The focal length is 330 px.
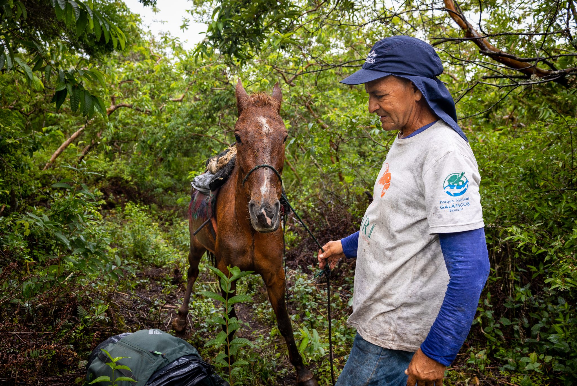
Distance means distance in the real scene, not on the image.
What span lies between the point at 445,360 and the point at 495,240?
2952 millimetres

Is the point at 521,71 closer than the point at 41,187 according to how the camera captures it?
Yes

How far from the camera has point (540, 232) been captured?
2977 millimetres

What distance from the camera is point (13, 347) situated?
2.42 meters

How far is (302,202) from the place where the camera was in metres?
7.62

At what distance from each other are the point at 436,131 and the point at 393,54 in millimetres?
421

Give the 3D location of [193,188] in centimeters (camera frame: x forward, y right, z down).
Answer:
(505, -145, -7)

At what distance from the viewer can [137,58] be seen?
17.0m

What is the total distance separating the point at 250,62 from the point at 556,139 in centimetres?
683

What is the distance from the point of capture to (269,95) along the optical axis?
10.2 feet

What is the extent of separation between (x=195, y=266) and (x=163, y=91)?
7.86m

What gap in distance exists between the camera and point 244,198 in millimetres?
2848

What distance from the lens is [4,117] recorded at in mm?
4621

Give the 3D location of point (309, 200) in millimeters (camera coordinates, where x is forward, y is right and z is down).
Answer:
(7684, 480, 170)

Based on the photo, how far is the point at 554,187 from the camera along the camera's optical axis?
318cm

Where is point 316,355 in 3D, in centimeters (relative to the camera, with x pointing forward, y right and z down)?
(339, 29, 167)

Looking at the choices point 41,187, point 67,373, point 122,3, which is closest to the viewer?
point 67,373

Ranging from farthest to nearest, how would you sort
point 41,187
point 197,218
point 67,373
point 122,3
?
1. point 122,3
2. point 41,187
3. point 197,218
4. point 67,373

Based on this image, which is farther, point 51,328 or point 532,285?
point 532,285

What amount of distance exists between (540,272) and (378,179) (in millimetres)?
2450

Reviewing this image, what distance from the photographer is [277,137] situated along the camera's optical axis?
103 inches

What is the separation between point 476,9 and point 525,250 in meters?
3.35

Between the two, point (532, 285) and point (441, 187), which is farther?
point (532, 285)
